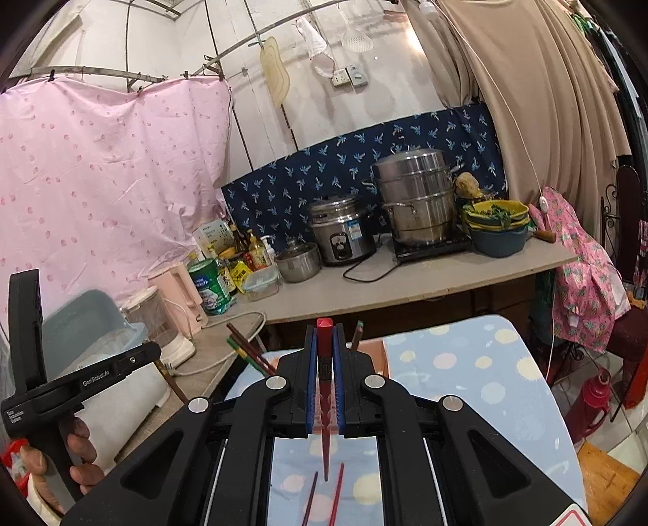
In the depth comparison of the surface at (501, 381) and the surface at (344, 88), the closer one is the surface at (501, 381).
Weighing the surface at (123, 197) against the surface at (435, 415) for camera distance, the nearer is the surface at (435, 415).
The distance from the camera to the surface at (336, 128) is 1.124 meters.
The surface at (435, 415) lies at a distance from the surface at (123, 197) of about 1.018 meters.
